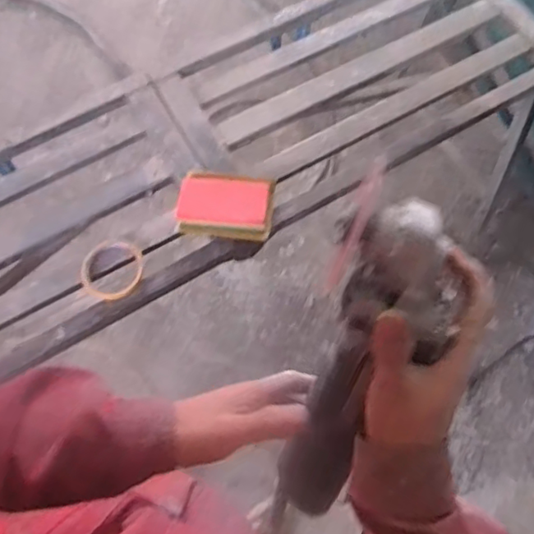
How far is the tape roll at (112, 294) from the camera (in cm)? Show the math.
Endpoints: (79, 270), (144, 270)
Real size ≈ 9.3 cm
Size in pixels = 144 − 79 = 65 px
Focal length ≈ 570 px
Depth = focal length × real size ÷ size in pixels = 570 × 9.3 ÷ 65 = 81.6 cm
